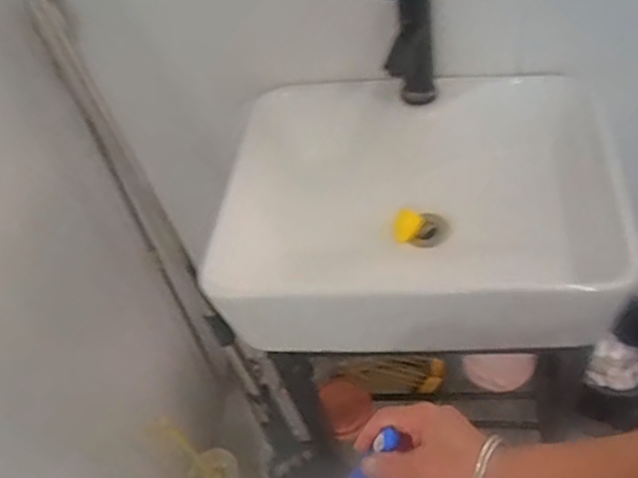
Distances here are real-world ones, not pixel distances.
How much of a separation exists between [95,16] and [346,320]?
1.894 feet

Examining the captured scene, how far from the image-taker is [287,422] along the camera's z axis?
111.6 centimetres

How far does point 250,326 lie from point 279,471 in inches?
18.74

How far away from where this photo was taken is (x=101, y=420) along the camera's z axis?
126.9cm

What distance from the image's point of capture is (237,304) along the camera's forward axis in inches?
28.60

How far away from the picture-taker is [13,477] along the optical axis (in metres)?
1.123

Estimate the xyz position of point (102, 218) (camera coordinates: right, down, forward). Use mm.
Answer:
(-352, -39, 1114)

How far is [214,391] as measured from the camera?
1.481 m

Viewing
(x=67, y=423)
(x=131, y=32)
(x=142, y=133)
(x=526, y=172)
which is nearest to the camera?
(x=526, y=172)

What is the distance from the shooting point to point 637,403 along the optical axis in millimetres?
1126

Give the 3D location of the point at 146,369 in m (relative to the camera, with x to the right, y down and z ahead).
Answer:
(-0.331, 0.257, 1.329)

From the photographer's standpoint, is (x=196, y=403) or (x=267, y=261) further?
(x=196, y=403)

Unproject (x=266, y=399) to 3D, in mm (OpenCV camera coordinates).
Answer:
(-80, 276, 1115)

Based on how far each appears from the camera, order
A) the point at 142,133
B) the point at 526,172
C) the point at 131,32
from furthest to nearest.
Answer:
the point at 142,133, the point at 131,32, the point at 526,172

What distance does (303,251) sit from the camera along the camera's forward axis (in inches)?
35.02

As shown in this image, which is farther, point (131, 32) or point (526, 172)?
point (131, 32)

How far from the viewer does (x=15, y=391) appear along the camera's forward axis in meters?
1.122

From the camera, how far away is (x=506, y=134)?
2.758 feet

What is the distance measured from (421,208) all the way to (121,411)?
77.1cm

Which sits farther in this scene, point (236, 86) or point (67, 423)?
point (67, 423)

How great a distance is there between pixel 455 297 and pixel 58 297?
2.455ft

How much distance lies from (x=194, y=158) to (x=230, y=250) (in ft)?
0.969

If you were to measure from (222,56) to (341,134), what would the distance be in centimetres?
26.5
